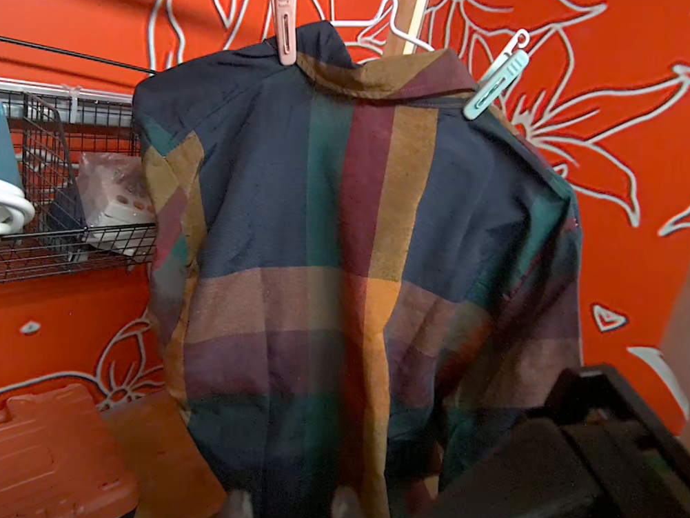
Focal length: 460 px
(1) Depth of the surface at (629, 356) minus depth of the surface at (181, 398) in inches? Reply in plain English.
Solution: About 11.8 in further away.
(2) At what distance from the camera does the surface at (86, 502) appear in inches? Reply in plain English.
Solution: 16.9 in or so.
(3) which one closer to camera, the surface at (238, 92) or the surface at (513, 288)? Reply in plain English.
Solution: The nearer one is the surface at (238, 92).
